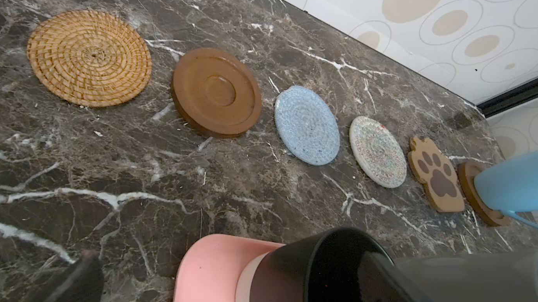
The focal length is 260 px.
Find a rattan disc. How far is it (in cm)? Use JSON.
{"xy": [90, 59], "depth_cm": 25.3}
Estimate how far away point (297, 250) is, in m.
0.17
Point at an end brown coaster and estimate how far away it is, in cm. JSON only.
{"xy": [469, 169], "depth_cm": 48.3}
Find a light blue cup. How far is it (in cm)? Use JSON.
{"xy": [534, 182], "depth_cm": 39.2}
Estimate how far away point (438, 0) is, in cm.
50.0
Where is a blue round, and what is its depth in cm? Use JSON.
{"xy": [303, 116], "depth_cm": 35.1}
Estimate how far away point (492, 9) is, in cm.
50.7
